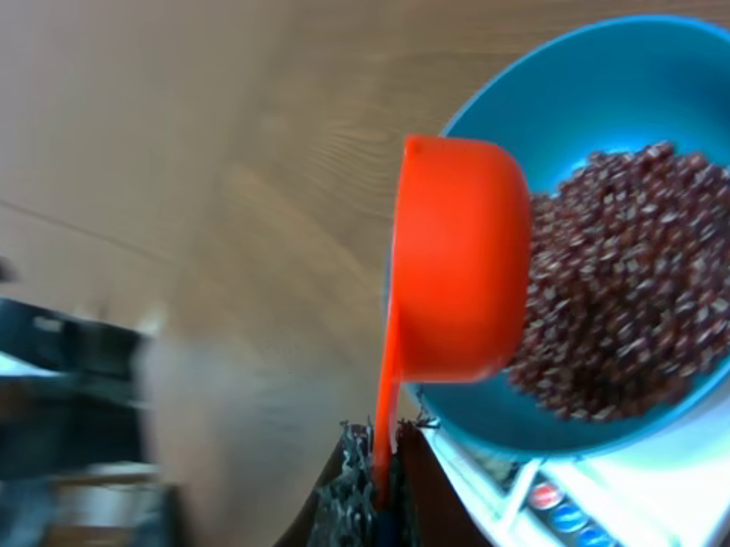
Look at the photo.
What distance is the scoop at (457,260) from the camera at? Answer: 9.6 cm.
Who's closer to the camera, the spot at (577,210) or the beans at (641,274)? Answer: The beans at (641,274).
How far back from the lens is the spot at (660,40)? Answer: 16.7 cm.
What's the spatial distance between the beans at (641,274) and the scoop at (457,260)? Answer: 13.4 cm.
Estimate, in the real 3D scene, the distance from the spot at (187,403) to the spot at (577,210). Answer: 61.2 cm.
